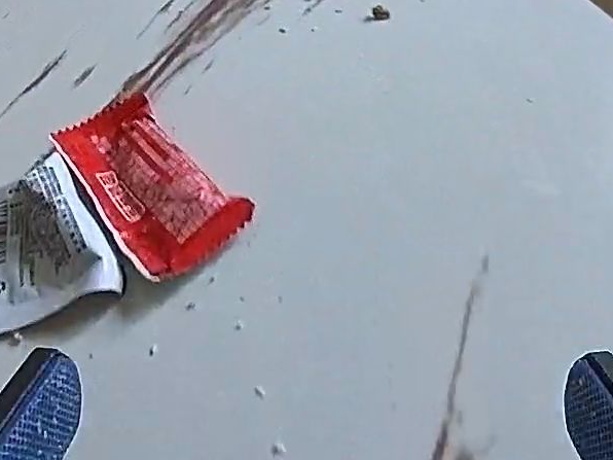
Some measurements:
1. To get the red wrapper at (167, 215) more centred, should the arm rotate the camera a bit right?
no
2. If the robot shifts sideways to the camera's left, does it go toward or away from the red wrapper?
toward
